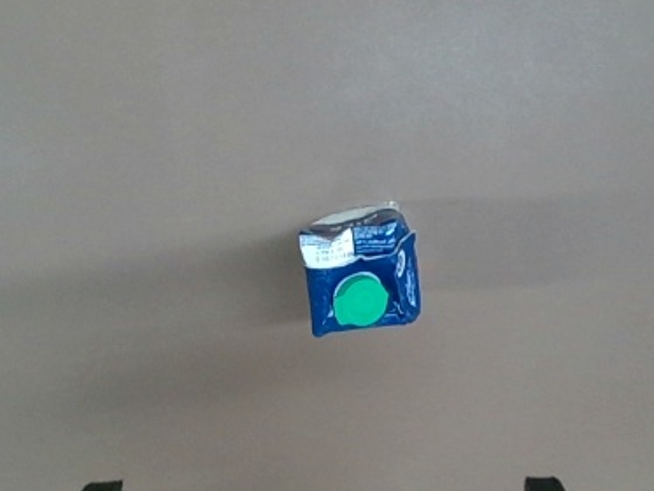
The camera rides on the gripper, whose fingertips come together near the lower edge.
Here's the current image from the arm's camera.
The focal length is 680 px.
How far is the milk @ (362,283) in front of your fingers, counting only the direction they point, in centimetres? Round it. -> 25
